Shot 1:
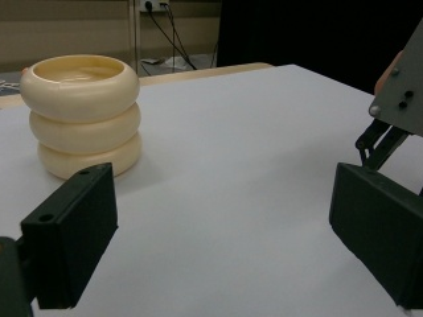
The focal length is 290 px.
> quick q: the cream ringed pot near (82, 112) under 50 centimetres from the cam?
Yes
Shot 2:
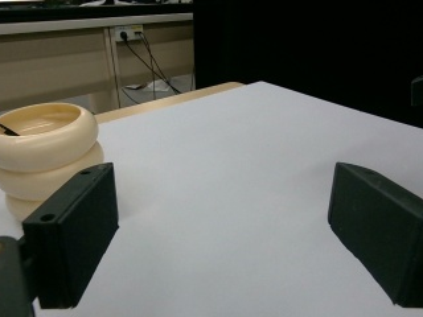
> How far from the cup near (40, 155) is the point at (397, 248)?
Approximately 24.7 centimetres
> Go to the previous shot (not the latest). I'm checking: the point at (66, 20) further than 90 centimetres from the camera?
Yes
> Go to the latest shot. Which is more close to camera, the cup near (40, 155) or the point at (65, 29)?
The cup near (40, 155)
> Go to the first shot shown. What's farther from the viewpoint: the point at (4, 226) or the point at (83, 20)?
The point at (83, 20)
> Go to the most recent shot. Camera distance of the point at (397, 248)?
Approximately 7.3 centimetres
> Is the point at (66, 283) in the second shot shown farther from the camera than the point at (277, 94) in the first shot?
No
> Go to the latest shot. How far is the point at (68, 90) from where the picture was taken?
Approximately 155.0 centimetres
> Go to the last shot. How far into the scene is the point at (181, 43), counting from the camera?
Approximately 188.7 centimetres
